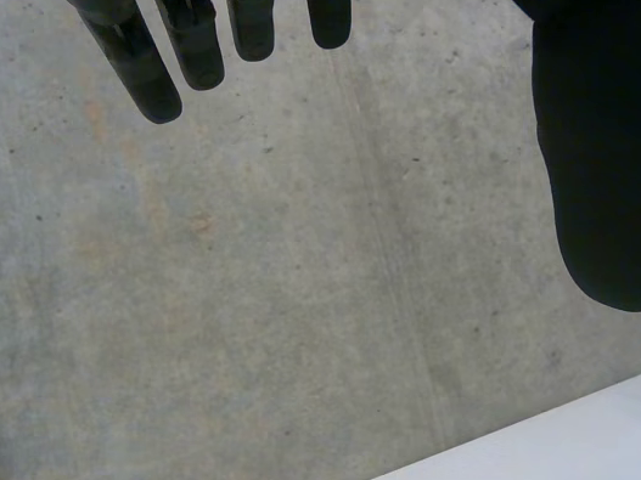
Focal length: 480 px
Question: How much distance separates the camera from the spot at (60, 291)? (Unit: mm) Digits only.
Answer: 637

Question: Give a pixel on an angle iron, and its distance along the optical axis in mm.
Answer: no angle iron visible

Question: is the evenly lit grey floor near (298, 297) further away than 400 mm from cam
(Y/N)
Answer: Y

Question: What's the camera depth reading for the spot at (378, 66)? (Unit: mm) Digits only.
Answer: 710

